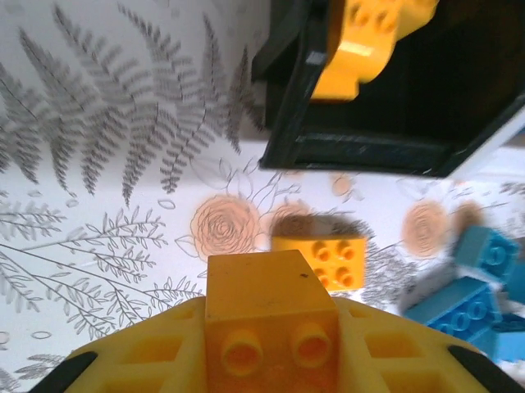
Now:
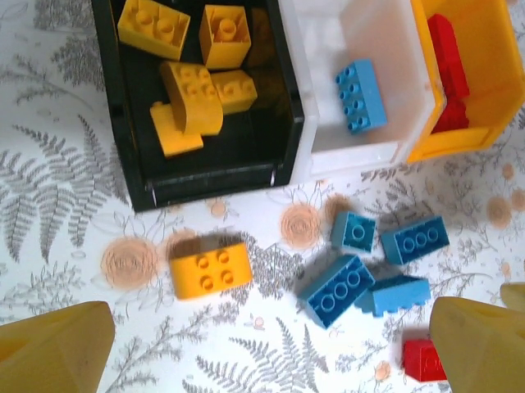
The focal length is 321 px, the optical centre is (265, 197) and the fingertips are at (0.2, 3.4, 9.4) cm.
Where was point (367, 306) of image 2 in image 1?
[484, 348]
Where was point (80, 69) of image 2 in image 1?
out of view
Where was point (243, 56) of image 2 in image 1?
out of view
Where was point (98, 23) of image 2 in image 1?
out of view
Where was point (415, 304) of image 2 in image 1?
out of view
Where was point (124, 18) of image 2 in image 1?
out of view
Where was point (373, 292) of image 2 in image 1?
[500, 333]
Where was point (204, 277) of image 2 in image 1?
[317, 270]
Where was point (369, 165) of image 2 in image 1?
out of view
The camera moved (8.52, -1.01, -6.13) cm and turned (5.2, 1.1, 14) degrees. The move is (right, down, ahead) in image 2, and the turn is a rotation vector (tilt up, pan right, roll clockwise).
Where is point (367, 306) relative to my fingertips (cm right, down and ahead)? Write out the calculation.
Match in image 1: (484, 348)
Lens distortion: small
Without the rotation = (484, 348) rotated by (-5.2, -1.1, -14) degrees = (518, 323)
Shift in x = 518 - 367 = 151 px
Pixels from centre = 518 - 265 = 253 px
Depth = (focal length * move right - pixels from centre * move ahead) / shift = (321 * 8.52 - 253 * (-6.13)) / 151 = (2734.92 - (-1550.89)) / 151 = 4285.81 / 151 = 28.4 cm
Right of the camera ≈ 9.1 cm
Down from the camera ≈ 9.8 cm
From the fingertips = (right, down, depth) - fingertips = (9.1, 9.8, 28.4) - (0.2, 3.4, 9.4) = (8.9, 6.4, 19.0) cm
Would the fingertips close on that exact spot? no
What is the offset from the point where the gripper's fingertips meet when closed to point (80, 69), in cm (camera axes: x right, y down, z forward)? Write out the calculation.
Match in image 1: out of view, so can't triangulate
Estimated depth ≈ 24.9 cm
Right of the camera ≈ -14.5 cm
Down from the camera ≈ -10.1 cm
From the fingertips = (right, down, depth) - fingertips = (-14.5, -10.1, 24.9) - (0.2, 3.4, 9.4) = (-14.7, -13.5, 15.5) cm
Would the fingertips close on that exact spot? no
